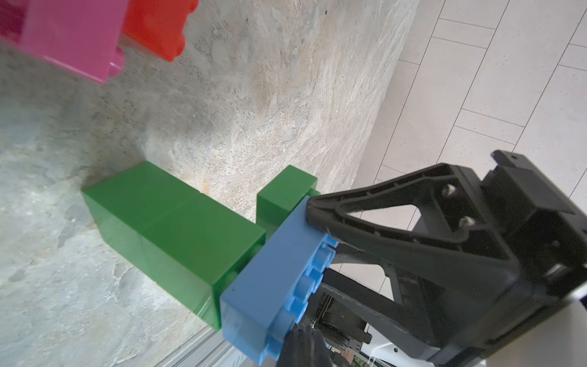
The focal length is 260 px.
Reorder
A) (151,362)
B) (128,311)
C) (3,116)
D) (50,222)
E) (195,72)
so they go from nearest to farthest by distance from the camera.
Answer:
(3,116) < (50,222) < (195,72) < (128,311) < (151,362)

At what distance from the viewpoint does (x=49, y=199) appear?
0.10 metres

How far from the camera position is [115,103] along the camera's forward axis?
111 millimetres

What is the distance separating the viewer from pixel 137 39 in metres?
0.09

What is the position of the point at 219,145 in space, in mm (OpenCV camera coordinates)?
(-48, -23, 173)

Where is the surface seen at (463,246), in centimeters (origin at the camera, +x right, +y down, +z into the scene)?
(6.7, 2.4, 9.7)

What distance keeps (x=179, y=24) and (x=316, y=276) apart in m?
0.10

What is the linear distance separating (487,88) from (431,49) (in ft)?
0.48

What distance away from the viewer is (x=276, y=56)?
0.19m

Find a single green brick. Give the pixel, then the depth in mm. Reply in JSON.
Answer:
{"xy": [285, 195], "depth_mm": 129}

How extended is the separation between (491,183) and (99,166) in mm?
178

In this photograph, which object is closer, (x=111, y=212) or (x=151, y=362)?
(x=111, y=212)

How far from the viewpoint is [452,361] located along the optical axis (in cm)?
12.5

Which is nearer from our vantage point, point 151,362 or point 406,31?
point 151,362

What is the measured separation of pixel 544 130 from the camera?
1.683ft

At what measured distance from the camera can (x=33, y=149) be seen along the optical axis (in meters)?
0.09

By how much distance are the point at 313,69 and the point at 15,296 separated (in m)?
0.23

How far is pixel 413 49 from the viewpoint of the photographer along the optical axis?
59.5 cm
